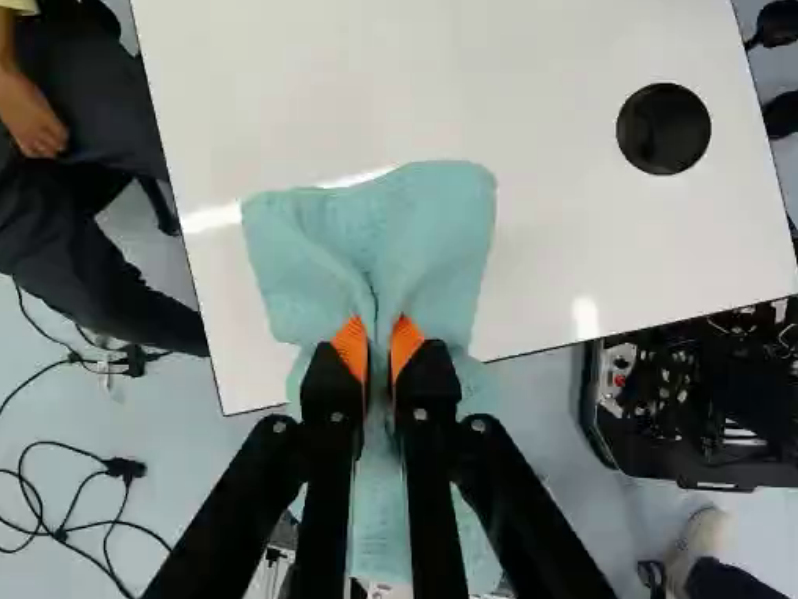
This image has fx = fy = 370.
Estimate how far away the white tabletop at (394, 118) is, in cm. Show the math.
Actual size: about 58.7 cm
Opposite edges: (170, 168), (742, 43)
Size in pixels = sqrt((742 - 170)^2 + (168 - 43)^2) = 585 px
Depth = focal length * actual size / size in pixels = 370 * 58.7 / 585 = 37.1 cm
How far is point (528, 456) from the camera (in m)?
1.138
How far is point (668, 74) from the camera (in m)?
0.359
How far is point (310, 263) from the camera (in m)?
0.216
